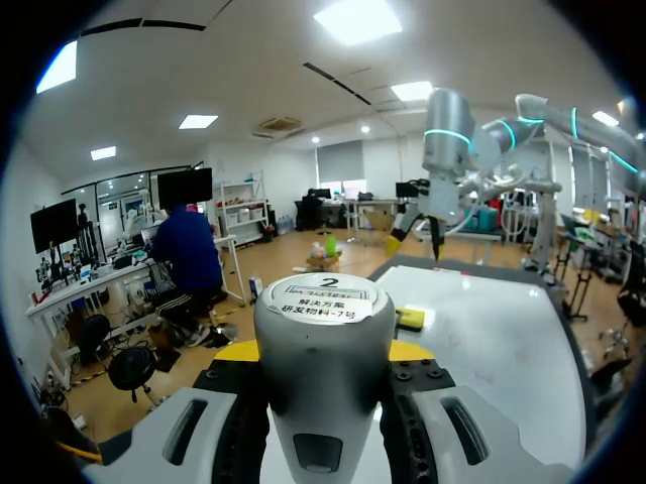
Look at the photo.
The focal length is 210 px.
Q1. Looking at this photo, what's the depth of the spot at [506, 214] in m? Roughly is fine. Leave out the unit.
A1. 3.3

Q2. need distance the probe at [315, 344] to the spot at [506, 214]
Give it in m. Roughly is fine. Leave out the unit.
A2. 5.0

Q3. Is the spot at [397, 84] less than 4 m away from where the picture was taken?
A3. Yes

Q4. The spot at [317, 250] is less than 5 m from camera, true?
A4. Yes

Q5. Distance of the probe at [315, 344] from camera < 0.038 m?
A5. No

